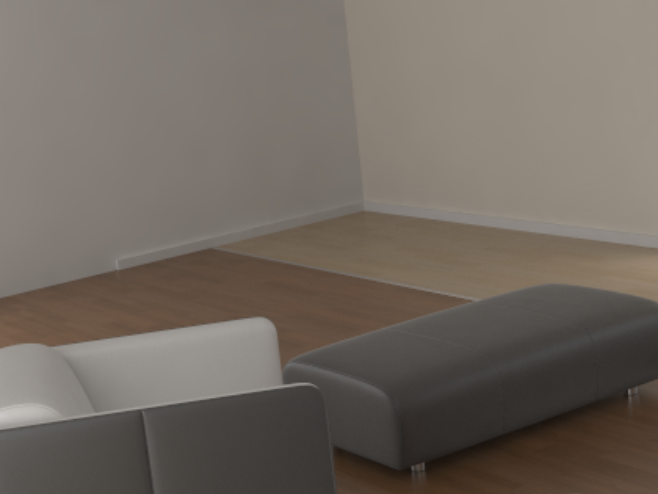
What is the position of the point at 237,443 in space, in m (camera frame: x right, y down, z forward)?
(-0.23, 0.49, 3.47)

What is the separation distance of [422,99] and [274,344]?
187 inches

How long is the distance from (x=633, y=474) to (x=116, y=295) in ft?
12.6

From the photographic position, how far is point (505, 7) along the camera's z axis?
7.99 m

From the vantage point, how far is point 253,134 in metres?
8.82

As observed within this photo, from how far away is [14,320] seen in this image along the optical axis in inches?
287

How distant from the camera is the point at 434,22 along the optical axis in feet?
27.8

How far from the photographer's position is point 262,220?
893cm

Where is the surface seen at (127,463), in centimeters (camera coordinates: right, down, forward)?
(-50, 54, 342)

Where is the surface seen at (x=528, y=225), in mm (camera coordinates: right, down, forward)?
(1129, -125, 8171)

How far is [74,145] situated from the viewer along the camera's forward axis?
318 inches

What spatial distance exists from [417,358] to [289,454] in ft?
4.22

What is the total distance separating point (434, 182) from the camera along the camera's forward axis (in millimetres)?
8787

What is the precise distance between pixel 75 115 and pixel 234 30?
121cm

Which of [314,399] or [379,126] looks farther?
[379,126]

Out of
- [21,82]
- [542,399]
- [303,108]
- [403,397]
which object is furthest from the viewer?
[303,108]

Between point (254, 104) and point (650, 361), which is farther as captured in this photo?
point (254, 104)

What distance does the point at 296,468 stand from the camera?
3510mm

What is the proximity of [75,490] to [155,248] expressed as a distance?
512 cm

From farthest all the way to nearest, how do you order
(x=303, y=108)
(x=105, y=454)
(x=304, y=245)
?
1. (x=303, y=108)
2. (x=304, y=245)
3. (x=105, y=454)

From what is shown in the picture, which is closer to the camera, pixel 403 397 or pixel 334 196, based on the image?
pixel 403 397

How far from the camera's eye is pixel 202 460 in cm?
346

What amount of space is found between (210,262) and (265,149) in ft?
3.27
